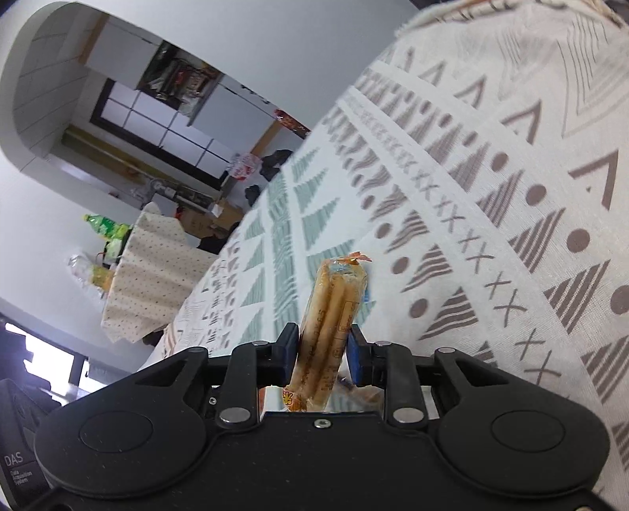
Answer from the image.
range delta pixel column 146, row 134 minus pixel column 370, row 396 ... 97.8 inches.
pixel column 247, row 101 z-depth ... 88.5 inches.
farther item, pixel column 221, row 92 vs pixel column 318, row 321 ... Pixel column 221, row 92.
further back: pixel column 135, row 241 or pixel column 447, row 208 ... Pixel column 135, row 241.
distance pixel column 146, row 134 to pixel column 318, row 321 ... 134.8 inches.
